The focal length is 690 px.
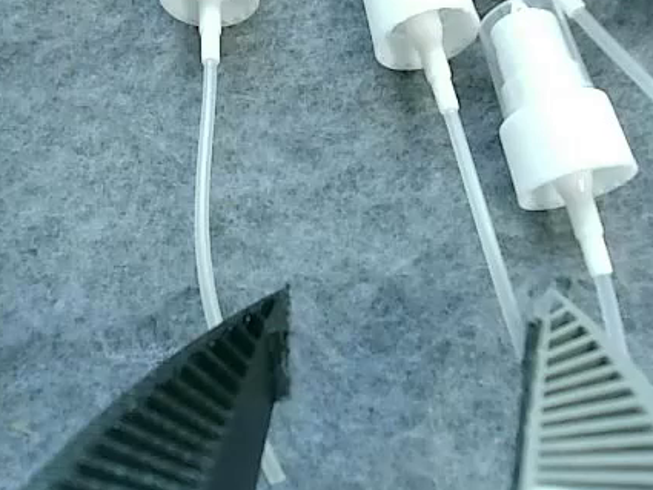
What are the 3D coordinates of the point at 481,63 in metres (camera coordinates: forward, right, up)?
(0.162, 0.036, 0.043)

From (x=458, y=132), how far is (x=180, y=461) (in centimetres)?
9.9

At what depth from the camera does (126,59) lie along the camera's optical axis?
0.173 m

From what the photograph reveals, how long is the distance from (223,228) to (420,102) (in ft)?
0.178

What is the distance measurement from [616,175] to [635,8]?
4.8 cm

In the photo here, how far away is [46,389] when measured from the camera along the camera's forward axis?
0.153 metres

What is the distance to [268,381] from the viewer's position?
0.380 feet

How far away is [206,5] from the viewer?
161 millimetres

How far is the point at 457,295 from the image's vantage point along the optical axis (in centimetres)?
14.9

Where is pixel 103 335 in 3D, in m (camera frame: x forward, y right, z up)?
(0.154, -0.049, -0.020)

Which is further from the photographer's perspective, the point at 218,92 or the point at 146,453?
the point at 218,92

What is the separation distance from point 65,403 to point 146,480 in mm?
76

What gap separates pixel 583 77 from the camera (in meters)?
0.142

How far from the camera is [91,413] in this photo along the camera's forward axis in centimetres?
15.1

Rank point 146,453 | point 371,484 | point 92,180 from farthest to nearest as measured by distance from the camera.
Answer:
1. point 92,180
2. point 371,484
3. point 146,453

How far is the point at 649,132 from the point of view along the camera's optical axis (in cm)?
15.3

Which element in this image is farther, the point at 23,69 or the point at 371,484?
the point at 23,69

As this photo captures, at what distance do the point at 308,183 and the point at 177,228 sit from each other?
0.032 meters

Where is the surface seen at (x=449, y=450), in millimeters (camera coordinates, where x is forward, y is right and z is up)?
(142, 24, -41)

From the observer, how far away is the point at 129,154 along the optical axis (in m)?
0.166

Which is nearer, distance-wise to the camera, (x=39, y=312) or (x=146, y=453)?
(x=146, y=453)

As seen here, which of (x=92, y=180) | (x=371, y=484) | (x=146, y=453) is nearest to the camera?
(x=146, y=453)
